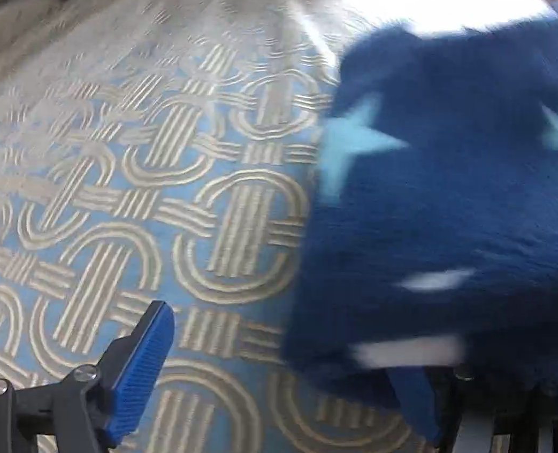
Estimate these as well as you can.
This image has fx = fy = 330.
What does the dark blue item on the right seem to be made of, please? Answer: It seems to be made of a soft, fuzzy fabric, such as fleece or plush.
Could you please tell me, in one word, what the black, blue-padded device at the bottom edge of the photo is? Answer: Gripper
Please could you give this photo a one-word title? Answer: Textiles
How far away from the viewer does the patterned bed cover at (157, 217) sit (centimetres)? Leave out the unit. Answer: 17.6
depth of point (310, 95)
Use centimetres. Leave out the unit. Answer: 24.5
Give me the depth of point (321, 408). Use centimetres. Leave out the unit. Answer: 12.0
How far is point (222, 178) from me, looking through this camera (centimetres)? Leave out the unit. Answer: 19.3
